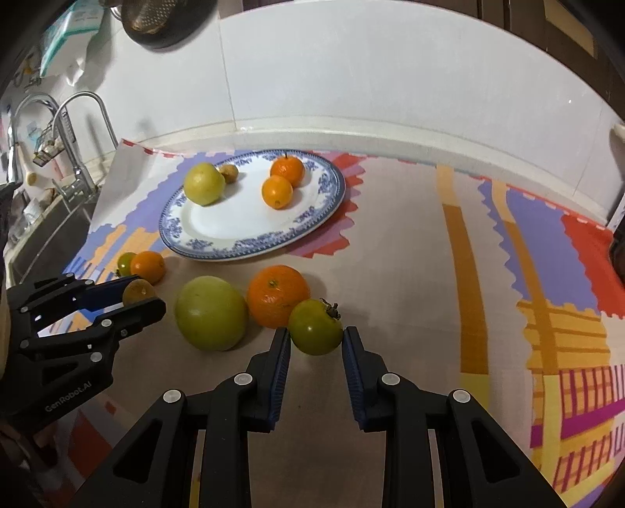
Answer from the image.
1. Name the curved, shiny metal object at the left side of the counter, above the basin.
A faucet
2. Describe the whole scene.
Black robot grippers reach over a kitchen counter covered with a colorful patterned cloth. Several round green, orange and brown fruits sit on the cloth and on a plate. A sink is at the left, and a white tiled wall runs along the back.
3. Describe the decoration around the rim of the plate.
Blue floral pattern on white
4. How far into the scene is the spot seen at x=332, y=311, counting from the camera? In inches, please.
Along the camera's viewing axis, the spot seen at x=332, y=311 is 4.5 in out.
